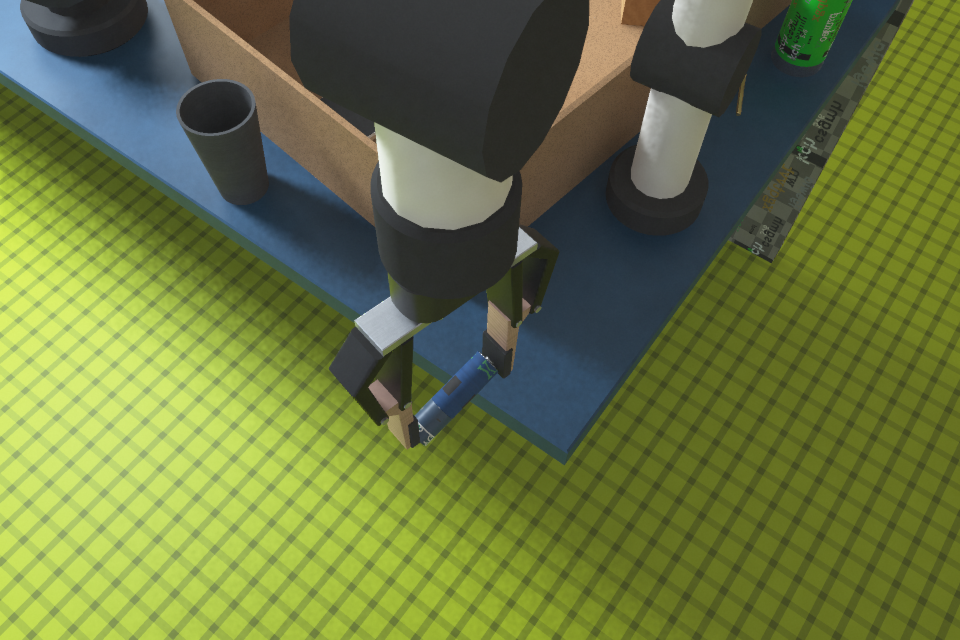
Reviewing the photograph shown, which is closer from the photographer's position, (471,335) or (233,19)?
(471,335)

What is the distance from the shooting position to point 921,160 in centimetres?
165.0

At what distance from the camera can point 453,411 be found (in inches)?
20.18

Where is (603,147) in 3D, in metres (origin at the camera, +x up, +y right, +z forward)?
(0.170, 0.122, 0.826)

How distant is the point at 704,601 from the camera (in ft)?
3.982

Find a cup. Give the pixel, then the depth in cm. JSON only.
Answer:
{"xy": [229, 148], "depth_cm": 74.0}

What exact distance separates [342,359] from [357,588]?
0.899 m

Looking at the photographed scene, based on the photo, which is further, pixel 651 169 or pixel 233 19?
pixel 233 19

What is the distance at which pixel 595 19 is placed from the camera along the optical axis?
3.137 feet

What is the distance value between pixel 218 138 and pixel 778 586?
0.995 metres

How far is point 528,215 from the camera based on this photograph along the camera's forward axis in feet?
2.600

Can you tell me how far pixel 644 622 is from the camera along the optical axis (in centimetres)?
119.8

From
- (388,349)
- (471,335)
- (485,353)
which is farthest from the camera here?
(471,335)

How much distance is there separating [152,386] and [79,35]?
0.650 metres

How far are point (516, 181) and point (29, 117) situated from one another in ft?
5.450

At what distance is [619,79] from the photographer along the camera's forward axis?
754 millimetres

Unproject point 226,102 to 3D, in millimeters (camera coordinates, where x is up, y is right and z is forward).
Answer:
(201, -234, 773)

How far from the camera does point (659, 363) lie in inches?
55.63
